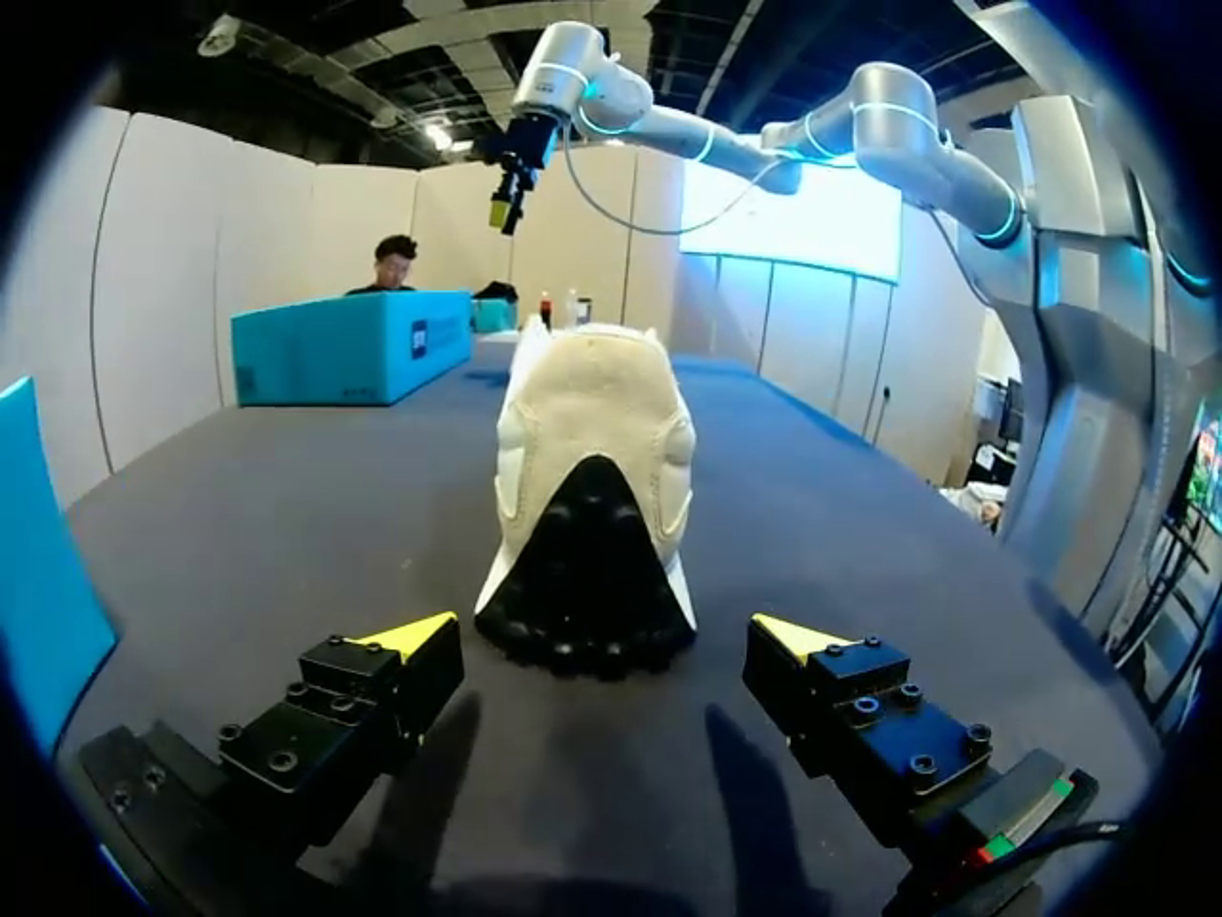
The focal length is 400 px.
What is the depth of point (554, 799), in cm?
9.2
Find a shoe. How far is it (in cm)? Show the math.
Position in the image: (583, 593)
Edge pixels: (498, 492), (688, 506)
Size in the image = √((688 - 498)² + (506 - 492)²) = 191 px
Actual size ≈ 6.6 cm
Distance = focal length · actual size / size in the image = 400 · 6.6 / 191 = 13.8 cm
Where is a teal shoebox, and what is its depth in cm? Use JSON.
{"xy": [367, 348], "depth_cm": 41.0}
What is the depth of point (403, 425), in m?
0.39
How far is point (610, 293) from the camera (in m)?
2.22
